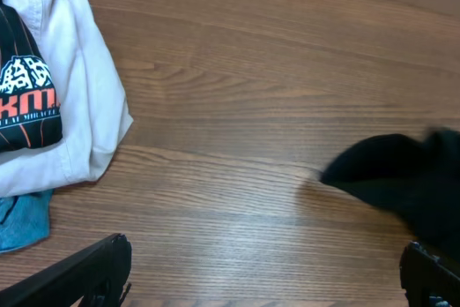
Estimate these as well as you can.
Left or right of the gripper: the black cloth at x=23, y=120? left
For the white garment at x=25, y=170, what's the left/right correction for the gripper (inches)? 8.5 inches left
Ignoring left-right and up-down, how far ahead of the fingers along the approach axis is the white garment (inches)? 5.7 inches
Give the along-axis distance from the fingertip plane to the black cloth at x=23, y=120. [inches] 5.7 inches
